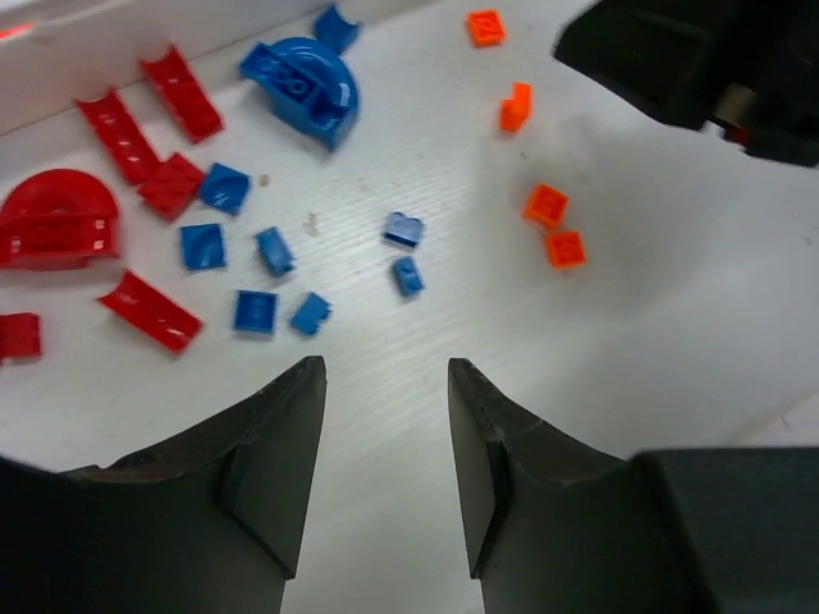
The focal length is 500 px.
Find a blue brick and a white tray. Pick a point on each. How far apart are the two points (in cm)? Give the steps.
Blue brick: pixel (254, 306), depth ≈ 19.9 cm
White tray: pixel (681, 338), depth ≈ 24.5 cm
Difference in the image plane ≈ 19.6 cm
Depth difference = 24.5 - 19.9 = 4.6 cm
Distance = √(difference in the image plane² + depth difference²) = √(19.6² + 4.6²) = 20.1 cm
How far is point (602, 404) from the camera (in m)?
0.230
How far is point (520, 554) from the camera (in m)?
0.066
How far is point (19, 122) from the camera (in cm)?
19.5
